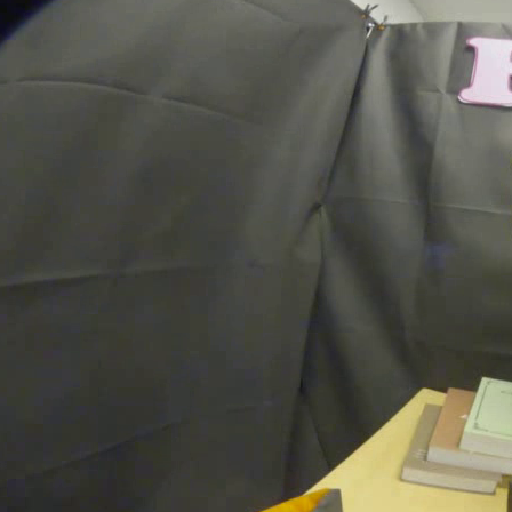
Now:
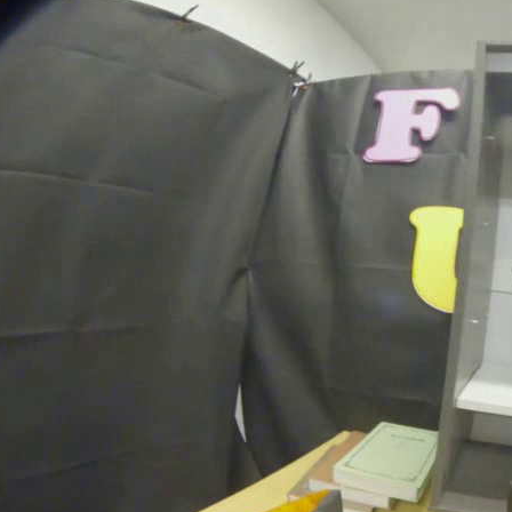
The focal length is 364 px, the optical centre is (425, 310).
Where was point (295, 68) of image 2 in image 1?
[368, 9]
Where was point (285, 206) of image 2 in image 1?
[368, 141]
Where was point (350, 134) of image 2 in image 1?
[440, 74]
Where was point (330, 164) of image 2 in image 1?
[420, 101]
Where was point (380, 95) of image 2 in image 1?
[472, 41]
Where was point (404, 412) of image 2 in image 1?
[497, 367]
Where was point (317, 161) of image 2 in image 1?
[402, 98]
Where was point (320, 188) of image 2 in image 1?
[408, 125]
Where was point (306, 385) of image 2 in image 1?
[385, 338]
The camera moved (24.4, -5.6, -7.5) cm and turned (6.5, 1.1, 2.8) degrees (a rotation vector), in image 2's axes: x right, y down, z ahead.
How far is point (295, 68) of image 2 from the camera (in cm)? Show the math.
In image 1: (368, 9)
Lens distortion: too large to triangulate
Depth ≈ 116.3 cm
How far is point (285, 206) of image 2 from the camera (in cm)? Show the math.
In image 1: (368, 141)
Lens distortion: too large to triangulate
Depth ≈ 106.9 cm
